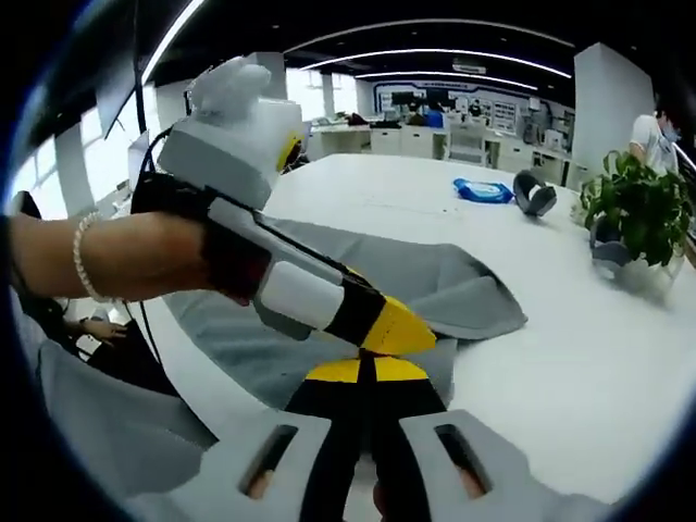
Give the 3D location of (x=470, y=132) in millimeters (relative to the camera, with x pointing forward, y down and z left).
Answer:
(2246, -1455, -1320)

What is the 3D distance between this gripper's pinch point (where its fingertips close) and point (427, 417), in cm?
7.0

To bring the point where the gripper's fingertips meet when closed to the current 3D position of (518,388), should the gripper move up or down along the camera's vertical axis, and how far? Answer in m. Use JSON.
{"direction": "down", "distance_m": 0.092}

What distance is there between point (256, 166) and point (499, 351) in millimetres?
292

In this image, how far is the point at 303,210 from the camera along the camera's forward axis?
57.8 centimetres

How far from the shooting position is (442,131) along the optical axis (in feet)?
8.206

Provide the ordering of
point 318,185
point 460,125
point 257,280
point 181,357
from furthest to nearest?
point 460,125
point 318,185
point 181,357
point 257,280

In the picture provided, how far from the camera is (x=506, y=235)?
42.5 centimetres

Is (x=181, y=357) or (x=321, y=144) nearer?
(x=181, y=357)

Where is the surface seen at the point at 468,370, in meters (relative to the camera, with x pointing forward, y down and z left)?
(0.208, 0.127, -0.118)

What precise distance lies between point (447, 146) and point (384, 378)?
2.877 meters

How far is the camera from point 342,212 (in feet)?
1.801

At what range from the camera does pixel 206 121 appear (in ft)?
0.242

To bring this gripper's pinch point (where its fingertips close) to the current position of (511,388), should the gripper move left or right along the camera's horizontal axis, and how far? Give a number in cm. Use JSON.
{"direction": "right", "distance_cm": 15.3}

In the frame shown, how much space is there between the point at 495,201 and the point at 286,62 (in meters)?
5.906

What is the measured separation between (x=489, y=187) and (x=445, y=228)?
298 millimetres

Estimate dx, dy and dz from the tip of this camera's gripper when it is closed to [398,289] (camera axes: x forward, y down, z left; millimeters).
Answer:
(194, -4, -44)

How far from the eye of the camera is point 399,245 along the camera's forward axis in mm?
415

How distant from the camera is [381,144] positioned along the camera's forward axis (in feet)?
8.977

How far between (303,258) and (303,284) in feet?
0.036

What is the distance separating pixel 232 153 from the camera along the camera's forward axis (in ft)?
0.264

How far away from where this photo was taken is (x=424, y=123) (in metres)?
3.145

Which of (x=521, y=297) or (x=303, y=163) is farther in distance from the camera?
(x=303, y=163)

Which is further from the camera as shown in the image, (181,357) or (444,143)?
(444,143)

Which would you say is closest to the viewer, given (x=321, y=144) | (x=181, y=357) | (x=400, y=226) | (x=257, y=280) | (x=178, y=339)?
(x=257, y=280)

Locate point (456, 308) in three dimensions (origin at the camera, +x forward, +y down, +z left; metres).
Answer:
(0.275, 0.071, -0.125)

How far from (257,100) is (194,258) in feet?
0.274
